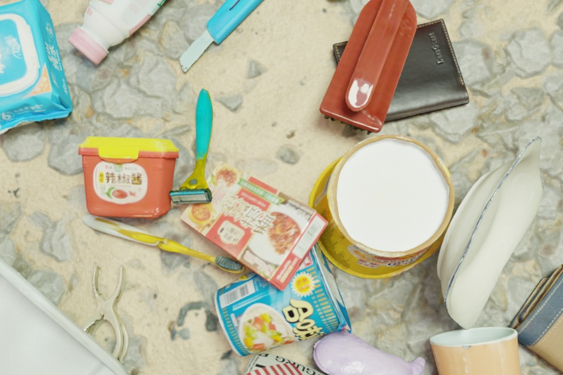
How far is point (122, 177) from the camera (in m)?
0.580
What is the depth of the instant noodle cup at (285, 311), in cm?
58.6
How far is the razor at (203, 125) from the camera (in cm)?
63.4
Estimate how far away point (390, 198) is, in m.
0.522
